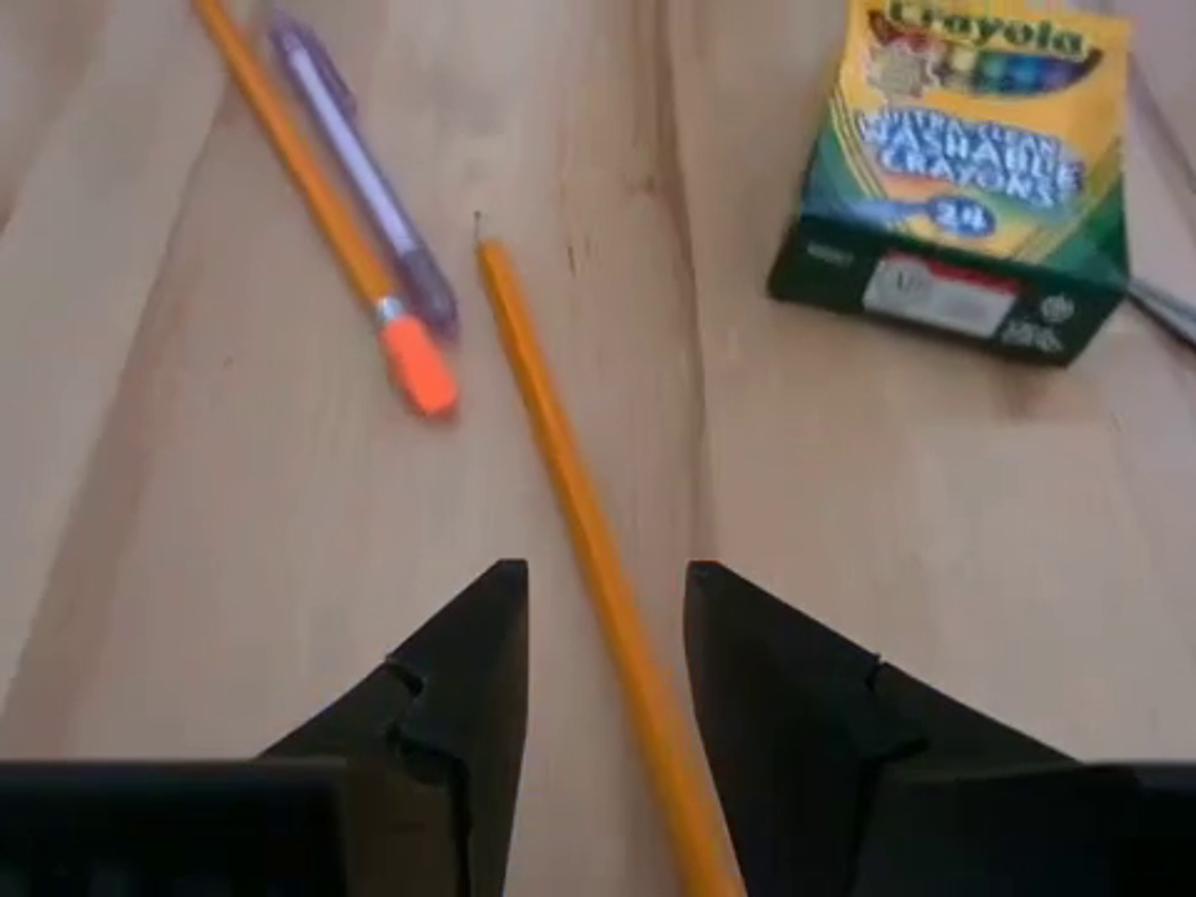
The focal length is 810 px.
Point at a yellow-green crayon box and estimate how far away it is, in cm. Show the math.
Position in the image: (958, 227)
Edge pixels: (823, 127), (1123, 202)
Apparent size = √((1123 - 823)² + (202 - 127)²) = 309 px
Physical size ≈ 6.9 cm
Depth = focal length × physical size / apparent size = 810 × 6.9 / 309 = 18.1 cm
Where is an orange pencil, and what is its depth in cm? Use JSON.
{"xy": [422, 372], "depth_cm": 18.3}
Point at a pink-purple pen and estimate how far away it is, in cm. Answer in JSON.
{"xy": [315, 78], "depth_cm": 23.7}
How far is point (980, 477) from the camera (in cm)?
17.7
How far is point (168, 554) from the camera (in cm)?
16.8
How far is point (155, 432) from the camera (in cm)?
18.2
